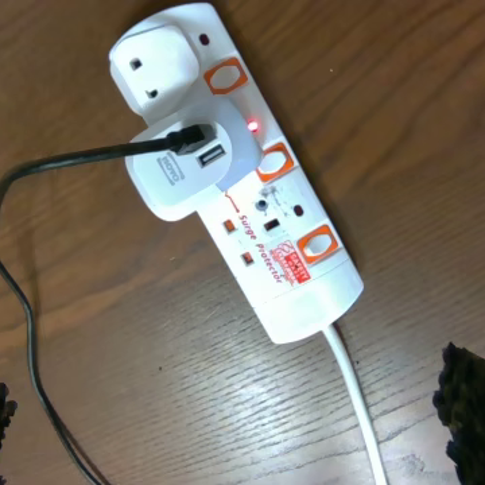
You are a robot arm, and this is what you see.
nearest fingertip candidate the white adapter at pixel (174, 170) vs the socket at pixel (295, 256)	The white adapter
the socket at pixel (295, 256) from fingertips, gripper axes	Right by 5.3 cm, down by 4.4 cm, forward by 15.7 cm
